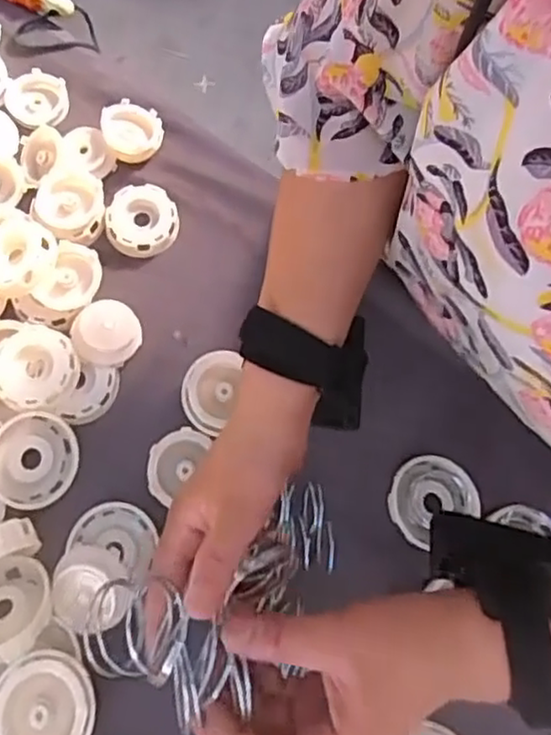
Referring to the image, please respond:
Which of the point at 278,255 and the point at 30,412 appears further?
the point at 30,412

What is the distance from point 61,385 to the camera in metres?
0.478

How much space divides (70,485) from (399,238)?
0.940 feet

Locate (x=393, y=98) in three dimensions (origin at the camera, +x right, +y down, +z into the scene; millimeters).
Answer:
(58, -133, 313)

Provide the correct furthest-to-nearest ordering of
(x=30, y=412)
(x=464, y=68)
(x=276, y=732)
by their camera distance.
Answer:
1. (x=30, y=412)
2. (x=276, y=732)
3. (x=464, y=68)

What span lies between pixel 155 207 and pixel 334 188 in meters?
0.229

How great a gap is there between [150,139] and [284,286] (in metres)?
0.257

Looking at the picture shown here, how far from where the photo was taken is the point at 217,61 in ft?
3.524

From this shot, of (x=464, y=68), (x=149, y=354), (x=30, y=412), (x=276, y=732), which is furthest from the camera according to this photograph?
(x=149, y=354)

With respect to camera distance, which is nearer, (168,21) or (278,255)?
(278,255)

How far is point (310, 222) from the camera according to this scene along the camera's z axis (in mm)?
346

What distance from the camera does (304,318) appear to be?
14.18 inches

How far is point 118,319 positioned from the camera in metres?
0.509

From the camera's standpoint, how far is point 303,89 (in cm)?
32.7

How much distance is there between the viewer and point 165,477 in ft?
1.636

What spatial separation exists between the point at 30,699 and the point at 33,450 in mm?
139

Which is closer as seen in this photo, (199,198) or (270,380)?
(270,380)

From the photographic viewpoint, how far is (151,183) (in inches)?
21.32

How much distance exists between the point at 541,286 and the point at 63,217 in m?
0.371

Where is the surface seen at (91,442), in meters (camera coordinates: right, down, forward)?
(-0.134, 0.048, 0.502)

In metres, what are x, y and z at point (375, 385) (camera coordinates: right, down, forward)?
(0.076, 0.007, 0.554)

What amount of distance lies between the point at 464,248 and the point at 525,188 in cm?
4.9

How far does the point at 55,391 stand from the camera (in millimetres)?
478
